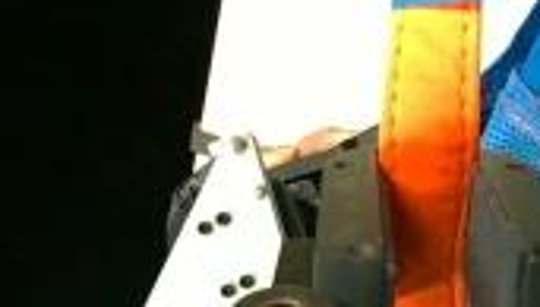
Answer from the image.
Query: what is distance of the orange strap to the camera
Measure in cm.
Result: 11.3
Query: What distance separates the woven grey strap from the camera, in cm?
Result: No woven grey strap visible.
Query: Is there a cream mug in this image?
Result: No.
